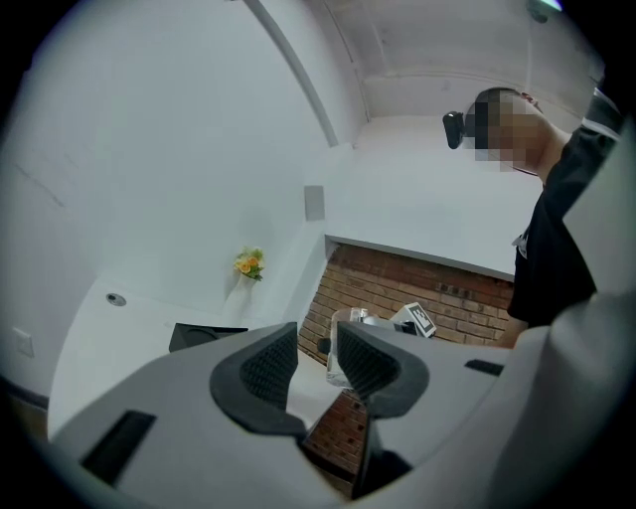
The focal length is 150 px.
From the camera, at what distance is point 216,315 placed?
57.6cm

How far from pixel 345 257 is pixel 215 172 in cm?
83.5

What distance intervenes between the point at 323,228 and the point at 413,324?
0.778m

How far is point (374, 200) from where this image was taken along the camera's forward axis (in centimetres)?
88.7

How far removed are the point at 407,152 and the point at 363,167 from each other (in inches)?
15.10

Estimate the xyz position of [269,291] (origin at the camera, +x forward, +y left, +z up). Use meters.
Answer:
(0.830, 0.279, -0.221)

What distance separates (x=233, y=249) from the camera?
2.005 ft

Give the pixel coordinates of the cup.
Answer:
(349, 318)

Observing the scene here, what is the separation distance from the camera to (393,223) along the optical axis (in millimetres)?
777

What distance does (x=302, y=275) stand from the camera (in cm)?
83.3

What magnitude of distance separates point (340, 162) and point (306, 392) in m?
1.191

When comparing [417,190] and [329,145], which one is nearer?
[417,190]

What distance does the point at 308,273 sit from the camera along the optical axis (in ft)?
2.867

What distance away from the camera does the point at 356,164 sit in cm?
109.5

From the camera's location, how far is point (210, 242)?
520mm

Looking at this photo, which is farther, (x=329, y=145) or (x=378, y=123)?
(x=378, y=123)

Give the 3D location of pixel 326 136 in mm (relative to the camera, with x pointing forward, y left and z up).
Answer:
(956, -62, 874)

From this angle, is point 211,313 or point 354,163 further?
point 354,163
